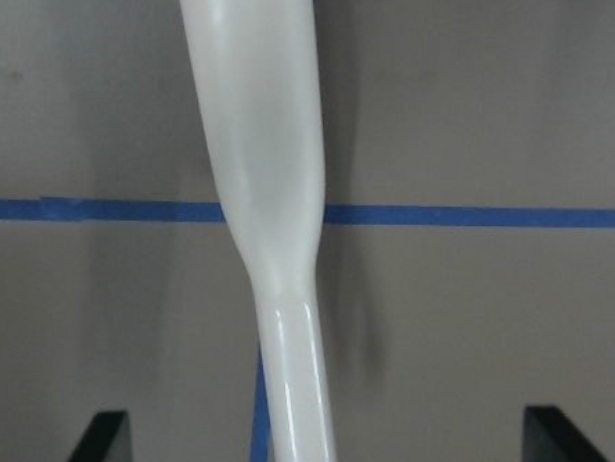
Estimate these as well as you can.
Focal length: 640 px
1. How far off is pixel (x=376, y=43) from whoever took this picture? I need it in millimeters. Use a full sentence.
Pixel (x=376, y=43) has a depth from the camera of 245 mm.
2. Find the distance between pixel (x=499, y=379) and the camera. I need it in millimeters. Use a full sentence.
The distance between the lens and pixel (x=499, y=379) is 345 mm.
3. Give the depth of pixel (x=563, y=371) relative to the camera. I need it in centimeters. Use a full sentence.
Relative to the camera, pixel (x=563, y=371) sits at a depth of 34.9 cm.
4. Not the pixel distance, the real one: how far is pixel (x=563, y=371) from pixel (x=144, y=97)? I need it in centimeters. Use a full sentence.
The distance from pixel (x=563, y=371) to pixel (x=144, y=97) is 25.6 cm.
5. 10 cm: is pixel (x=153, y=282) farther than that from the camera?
Yes
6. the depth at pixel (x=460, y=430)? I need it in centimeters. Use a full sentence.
The camera is separated from pixel (x=460, y=430) by 36.1 cm.
